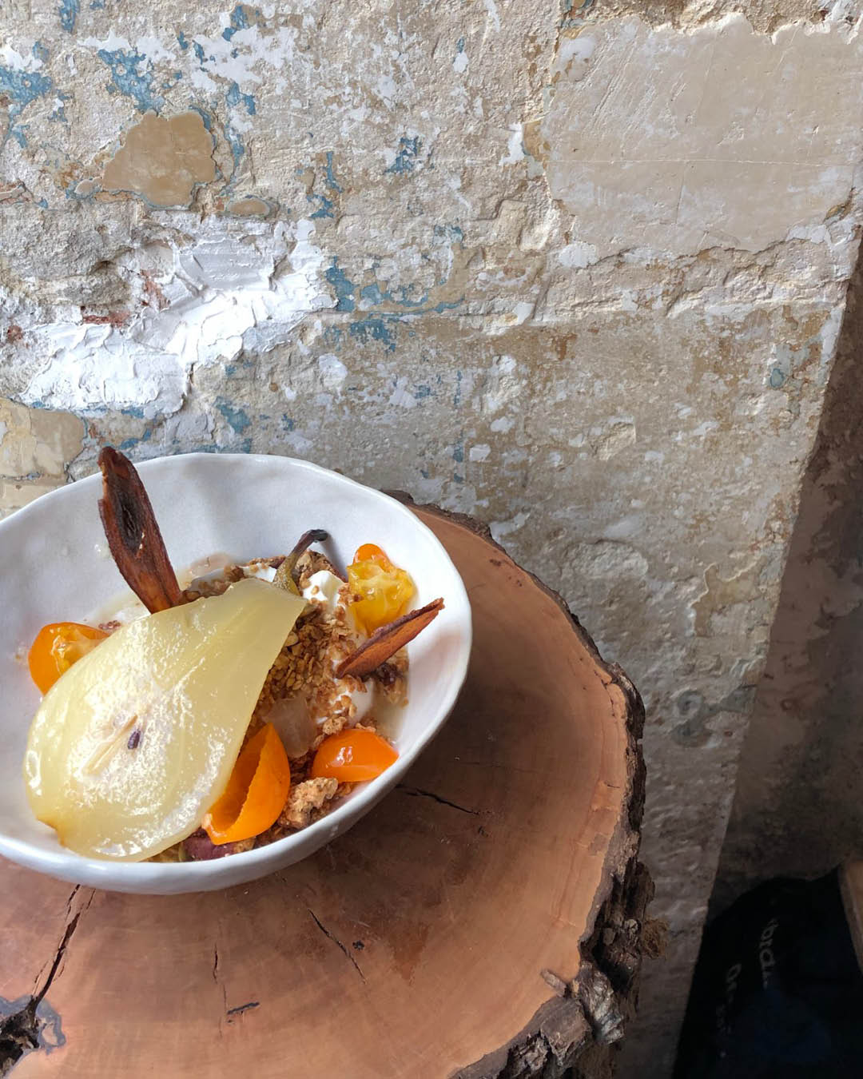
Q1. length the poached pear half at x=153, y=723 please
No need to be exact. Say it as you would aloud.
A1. nine centimetres

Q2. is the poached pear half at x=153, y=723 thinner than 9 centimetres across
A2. yep

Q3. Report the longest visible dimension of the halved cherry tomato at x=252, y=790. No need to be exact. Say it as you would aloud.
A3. three centimetres

